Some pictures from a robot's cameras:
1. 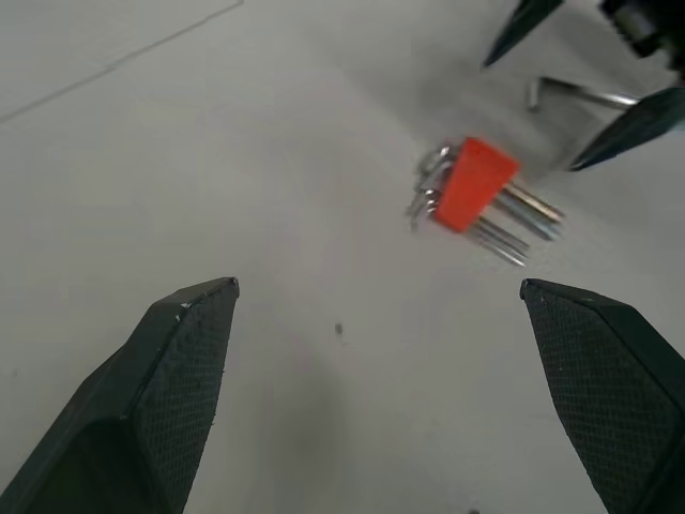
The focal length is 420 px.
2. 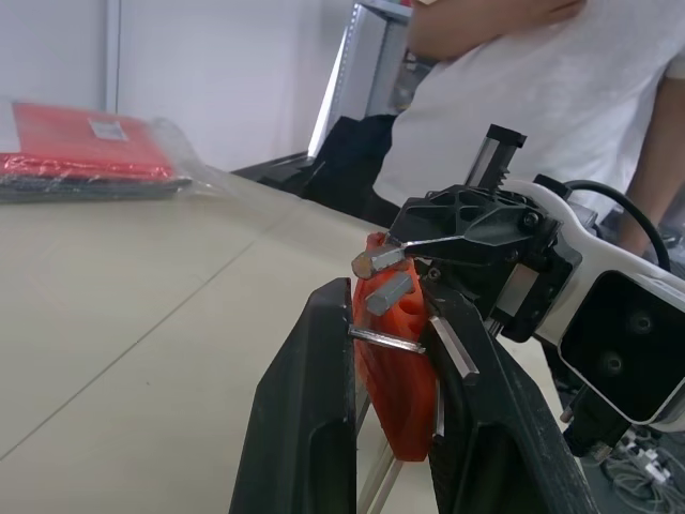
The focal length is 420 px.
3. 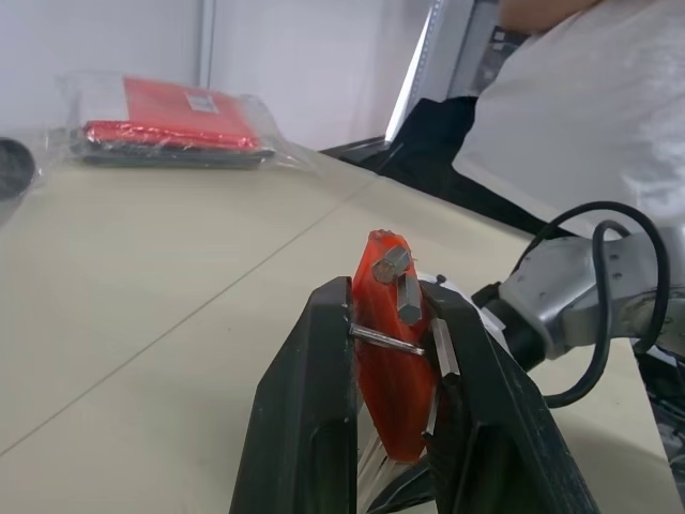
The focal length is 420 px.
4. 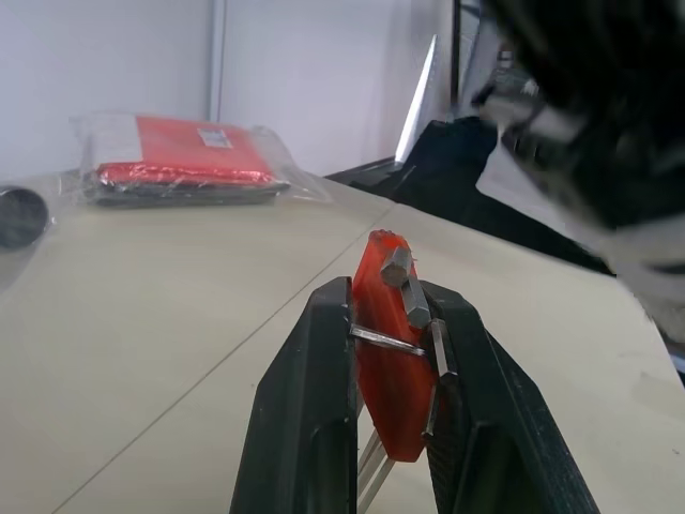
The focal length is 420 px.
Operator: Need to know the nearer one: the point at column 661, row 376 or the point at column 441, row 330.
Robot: point at column 441, row 330
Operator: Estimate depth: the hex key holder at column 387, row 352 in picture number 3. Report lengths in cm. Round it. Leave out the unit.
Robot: 8
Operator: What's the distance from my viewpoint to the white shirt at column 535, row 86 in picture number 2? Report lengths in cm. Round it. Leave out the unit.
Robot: 59
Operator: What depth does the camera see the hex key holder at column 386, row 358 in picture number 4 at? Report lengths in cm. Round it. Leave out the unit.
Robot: 8
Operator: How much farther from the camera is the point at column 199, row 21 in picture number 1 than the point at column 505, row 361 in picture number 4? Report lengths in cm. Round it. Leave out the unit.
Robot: 14
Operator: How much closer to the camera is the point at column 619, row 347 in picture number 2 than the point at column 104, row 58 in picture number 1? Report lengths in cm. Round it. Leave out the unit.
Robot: 5
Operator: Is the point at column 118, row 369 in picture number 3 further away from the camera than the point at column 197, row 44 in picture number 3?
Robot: no
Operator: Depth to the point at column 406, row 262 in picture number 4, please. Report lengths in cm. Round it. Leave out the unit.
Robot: 8
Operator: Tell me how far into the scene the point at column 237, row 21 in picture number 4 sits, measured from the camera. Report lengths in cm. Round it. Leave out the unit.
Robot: 96
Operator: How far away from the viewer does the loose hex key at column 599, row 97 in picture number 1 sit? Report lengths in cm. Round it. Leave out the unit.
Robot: 23
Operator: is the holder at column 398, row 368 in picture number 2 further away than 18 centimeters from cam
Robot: no
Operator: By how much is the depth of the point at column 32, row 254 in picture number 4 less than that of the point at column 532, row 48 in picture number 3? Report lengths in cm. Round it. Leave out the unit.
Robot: 26
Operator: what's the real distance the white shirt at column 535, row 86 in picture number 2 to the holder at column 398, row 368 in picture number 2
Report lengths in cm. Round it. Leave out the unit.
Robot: 63
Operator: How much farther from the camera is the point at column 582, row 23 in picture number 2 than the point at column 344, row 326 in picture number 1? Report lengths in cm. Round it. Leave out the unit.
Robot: 40
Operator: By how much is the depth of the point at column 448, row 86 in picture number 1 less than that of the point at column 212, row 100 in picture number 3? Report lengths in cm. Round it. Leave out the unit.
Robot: 41
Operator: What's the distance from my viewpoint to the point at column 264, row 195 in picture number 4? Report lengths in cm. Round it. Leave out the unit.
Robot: 59
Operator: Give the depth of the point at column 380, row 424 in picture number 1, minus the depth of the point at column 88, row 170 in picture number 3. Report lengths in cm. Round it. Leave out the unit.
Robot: -36
